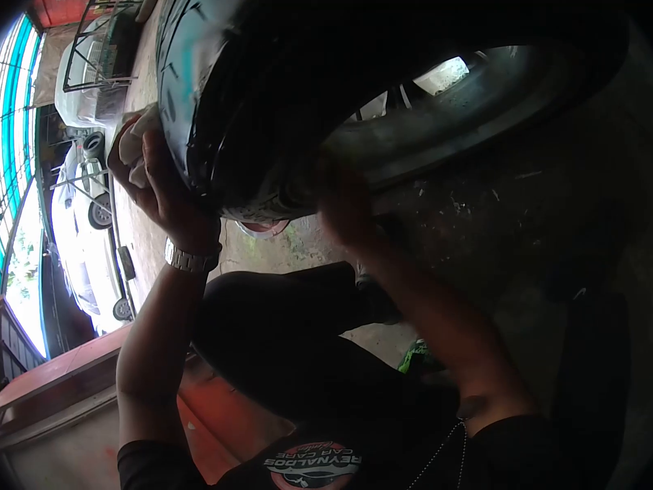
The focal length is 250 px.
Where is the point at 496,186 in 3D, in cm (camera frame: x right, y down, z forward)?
(37.9, -13.3, 45.7)

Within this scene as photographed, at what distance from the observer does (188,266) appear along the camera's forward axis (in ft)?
0.693

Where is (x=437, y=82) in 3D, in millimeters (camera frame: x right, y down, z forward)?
(215, -318, 380)

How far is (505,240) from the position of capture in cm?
46.6

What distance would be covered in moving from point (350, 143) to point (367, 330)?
615 millimetres

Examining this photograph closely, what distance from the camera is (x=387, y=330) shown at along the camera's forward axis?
28.62 inches

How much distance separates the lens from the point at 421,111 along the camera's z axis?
40.6 cm

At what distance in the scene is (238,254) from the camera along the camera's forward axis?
1059 mm

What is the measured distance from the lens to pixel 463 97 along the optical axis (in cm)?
34.4

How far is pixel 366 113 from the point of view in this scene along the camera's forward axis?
419 mm

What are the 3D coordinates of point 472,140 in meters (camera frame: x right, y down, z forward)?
(0.271, -0.197, 0.382)

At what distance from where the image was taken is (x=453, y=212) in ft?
1.749

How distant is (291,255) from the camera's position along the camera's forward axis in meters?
0.867
